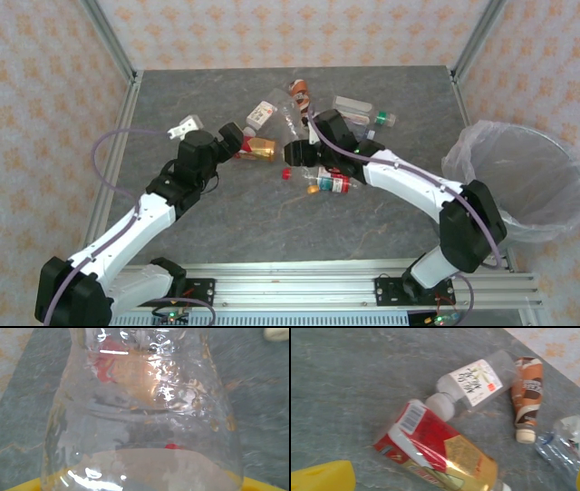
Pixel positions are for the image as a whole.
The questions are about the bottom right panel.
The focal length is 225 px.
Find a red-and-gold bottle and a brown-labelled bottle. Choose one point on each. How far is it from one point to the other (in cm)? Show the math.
Red-and-gold bottle: pixel (439, 460), depth ≈ 23.6 cm
Brown-labelled bottle: pixel (527, 395), depth ≈ 40.9 cm
Difference in the image plane ≈ 15.5 cm
Depth difference = 40.9 - 23.6 = 17.3 cm
Straight-line distance = √(difference in the image plane² + depth difference²) = √(15.5² + 17.3²) = 23.2 cm
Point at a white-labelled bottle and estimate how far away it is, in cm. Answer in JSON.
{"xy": [474, 383], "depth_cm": 33.3}
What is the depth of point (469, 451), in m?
0.261
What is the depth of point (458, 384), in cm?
31.7
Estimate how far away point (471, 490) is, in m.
0.254
